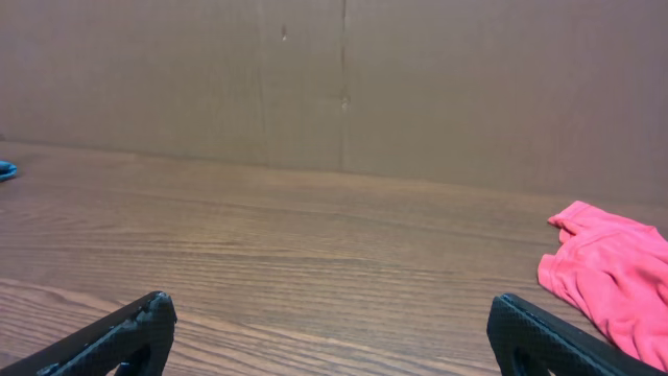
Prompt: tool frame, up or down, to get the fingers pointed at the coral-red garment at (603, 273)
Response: down

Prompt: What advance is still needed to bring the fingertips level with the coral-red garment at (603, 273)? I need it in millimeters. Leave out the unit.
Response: 227

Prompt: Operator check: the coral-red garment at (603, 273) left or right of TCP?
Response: right

